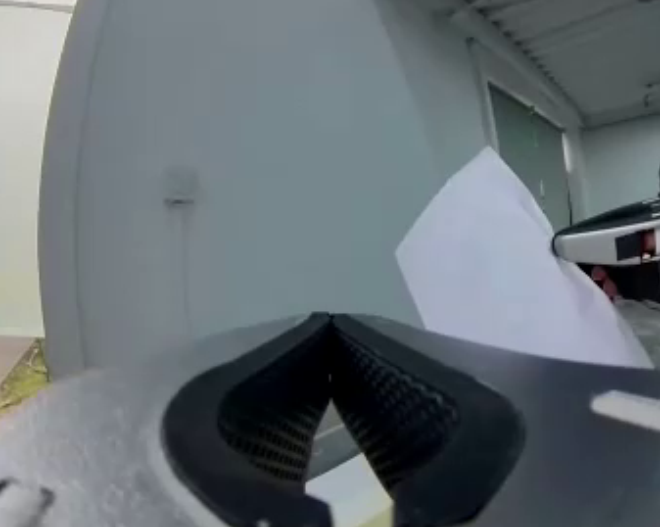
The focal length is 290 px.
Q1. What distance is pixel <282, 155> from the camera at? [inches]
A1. It's roughly 36.5 in from the lens.

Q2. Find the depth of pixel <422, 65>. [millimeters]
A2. It's 1337 mm away.

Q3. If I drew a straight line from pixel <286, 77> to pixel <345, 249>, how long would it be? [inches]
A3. I get 26.7 in.

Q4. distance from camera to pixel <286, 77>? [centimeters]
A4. Roughly 89.4 cm from the viewpoint.

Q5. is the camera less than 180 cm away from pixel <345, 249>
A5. Yes.

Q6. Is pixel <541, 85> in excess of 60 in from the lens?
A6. Yes.

